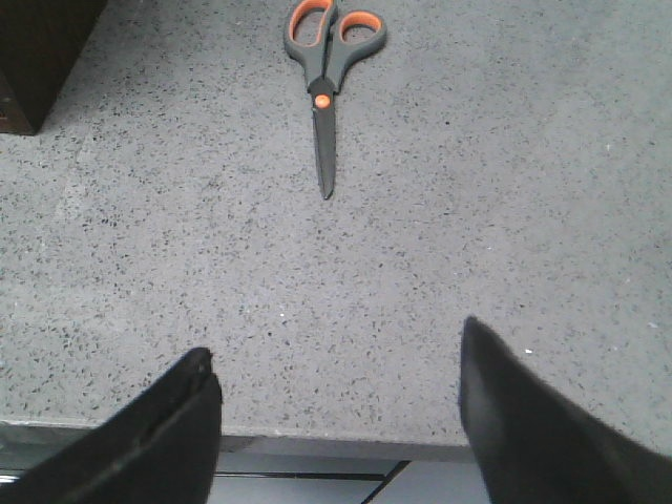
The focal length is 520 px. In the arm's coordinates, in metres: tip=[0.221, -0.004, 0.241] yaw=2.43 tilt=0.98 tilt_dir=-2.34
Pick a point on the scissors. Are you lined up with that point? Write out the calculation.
Scissors: pixel (326, 58)
Going straight down, the gripper lands at: (325, 493)
Offset right in the picture ≈ 0.001 m
Offset up in the picture ≈ 0.293 m
Picture right, in the arm's axes = (cos(yaw), sin(yaw)) = (cos(2.43), sin(2.43)) = (-0.757, 0.653)
Picture up, in the arm's axes = (-sin(yaw), cos(yaw)) = (-0.653, -0.757)
Move = offset right · picture right + offset up · picture up = 0.001 · (-0.757, 0.653) + 0.293 · (-0.653, -0.757) = (-0.192, -0.221) m
Target = tip + move = (0.221, -0.004) + (-0.192, -0.221) = (0.029, -0.225) m
Distance to move = √((-0.192)² + (-0.221)²) = 0.293 m
Lined up (within 0.02 m)? 0.293 ≥ 0.02, so no
